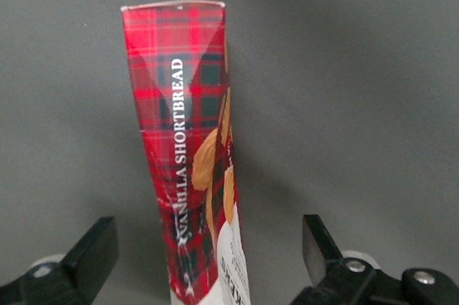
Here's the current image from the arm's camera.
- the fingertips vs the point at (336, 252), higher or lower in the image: higher
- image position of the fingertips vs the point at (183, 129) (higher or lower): lower
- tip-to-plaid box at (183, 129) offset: 1cm left; 5cm up; 4cm back
